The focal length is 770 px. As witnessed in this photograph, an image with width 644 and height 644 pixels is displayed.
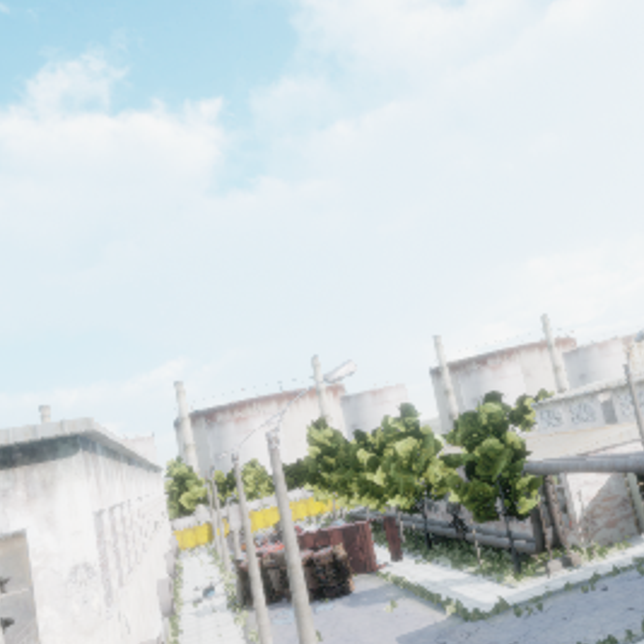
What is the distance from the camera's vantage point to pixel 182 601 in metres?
58.5

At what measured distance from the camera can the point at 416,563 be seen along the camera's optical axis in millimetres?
49717

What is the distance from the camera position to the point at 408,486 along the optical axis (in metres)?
51.5

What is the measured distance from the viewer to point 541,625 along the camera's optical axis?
29.0m

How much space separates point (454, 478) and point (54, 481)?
2313cm

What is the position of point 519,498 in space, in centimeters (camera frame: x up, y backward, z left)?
(-894, -3841, -1029)

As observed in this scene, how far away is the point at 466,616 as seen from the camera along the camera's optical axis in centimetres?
3265

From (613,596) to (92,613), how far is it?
67.3 ft

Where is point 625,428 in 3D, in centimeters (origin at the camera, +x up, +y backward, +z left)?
(-621, -4256, -1780)

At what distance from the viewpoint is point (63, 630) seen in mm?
19072

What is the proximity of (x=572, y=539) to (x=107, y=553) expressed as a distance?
26.6 m

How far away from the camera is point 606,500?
40583mm

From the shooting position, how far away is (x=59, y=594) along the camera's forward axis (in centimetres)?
1919

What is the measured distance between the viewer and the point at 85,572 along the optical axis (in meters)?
19.3

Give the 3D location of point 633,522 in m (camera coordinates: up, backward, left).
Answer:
(-11.07, -40.58, -17.31)
